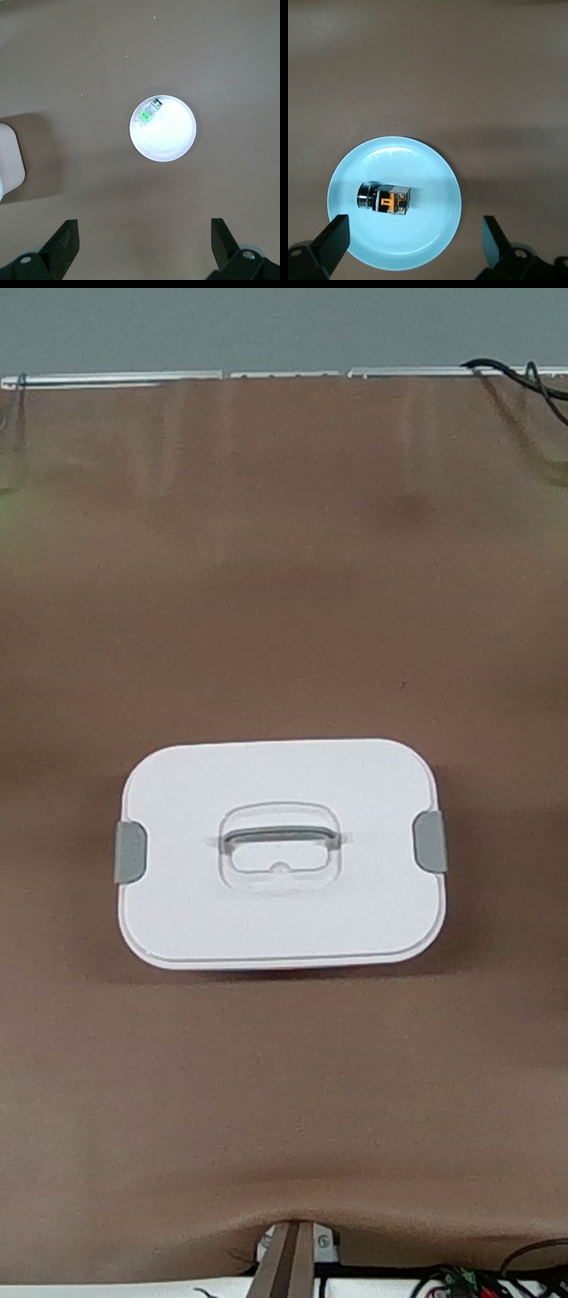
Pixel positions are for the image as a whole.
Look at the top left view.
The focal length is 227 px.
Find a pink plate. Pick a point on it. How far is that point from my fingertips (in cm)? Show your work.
Where the fingertips would meet: at (144, 223), depth ≈ 16.4 cm
Pink plate: at (170, 137), depth ≈ 64.4 cm
Forward = object depth - fingertip depth = 64.4 - 16.4 = 48.0 cm
Right of the fingertips ≈ 4.1 cm
Down from the fingertips ≈ -7.0 cm
Straight-line distance = √(forward² + right² + down²) = √(48.0² + 4.1² + (-7.0)²) = 48.7 cm
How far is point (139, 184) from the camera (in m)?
0.667
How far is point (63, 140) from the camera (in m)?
0.664
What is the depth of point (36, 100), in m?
0.654
